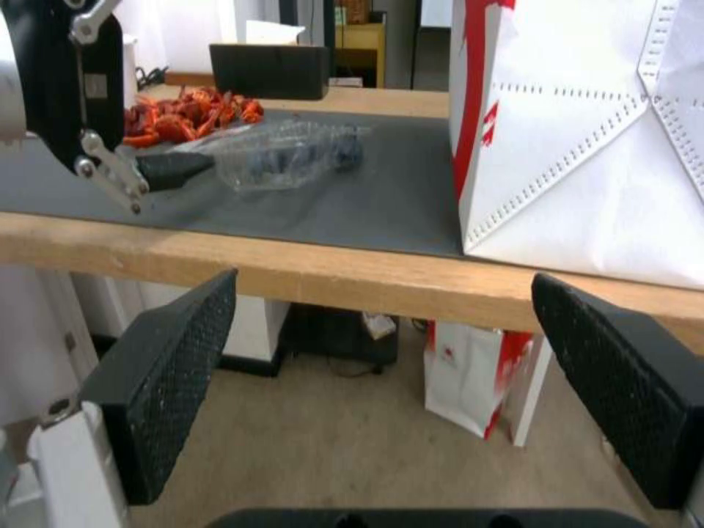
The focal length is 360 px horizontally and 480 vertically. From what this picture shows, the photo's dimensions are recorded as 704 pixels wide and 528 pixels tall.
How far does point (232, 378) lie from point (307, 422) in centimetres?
32.3

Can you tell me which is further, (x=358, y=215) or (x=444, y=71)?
(x=444, y=71)

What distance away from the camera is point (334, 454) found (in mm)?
1094

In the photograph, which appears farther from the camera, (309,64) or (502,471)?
(502,471)

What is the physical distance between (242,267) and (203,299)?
7.51 inches

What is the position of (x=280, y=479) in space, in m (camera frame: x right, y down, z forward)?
(-0.208, 0.455, 1.036)

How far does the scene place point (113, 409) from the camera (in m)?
0.067

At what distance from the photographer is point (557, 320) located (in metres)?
0.108

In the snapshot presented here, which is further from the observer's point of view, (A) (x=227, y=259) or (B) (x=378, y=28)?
(B) (x=378, y=28)

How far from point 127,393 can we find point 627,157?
0.296 meters

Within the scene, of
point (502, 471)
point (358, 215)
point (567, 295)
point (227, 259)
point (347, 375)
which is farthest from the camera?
point (347, 375)

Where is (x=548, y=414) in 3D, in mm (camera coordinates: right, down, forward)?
(665, 365, 1205)

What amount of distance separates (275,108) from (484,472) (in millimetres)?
948

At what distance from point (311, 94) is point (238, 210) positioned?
464mm

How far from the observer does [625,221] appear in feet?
0.836

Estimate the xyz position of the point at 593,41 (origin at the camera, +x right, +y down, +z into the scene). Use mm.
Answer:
(149, -107, 218)

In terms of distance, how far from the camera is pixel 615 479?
1053mm

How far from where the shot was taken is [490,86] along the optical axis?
0.239 m

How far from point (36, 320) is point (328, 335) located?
90.4cm

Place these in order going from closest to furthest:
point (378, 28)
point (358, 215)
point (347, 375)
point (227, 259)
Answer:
1. point (227, 259)
2. point (358, 215)
3. point (347, 375)
4. point (378, 28)

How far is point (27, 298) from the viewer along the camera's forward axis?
3.388 ft

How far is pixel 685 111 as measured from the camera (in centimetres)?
22.4

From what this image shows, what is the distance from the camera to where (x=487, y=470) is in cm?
106.3
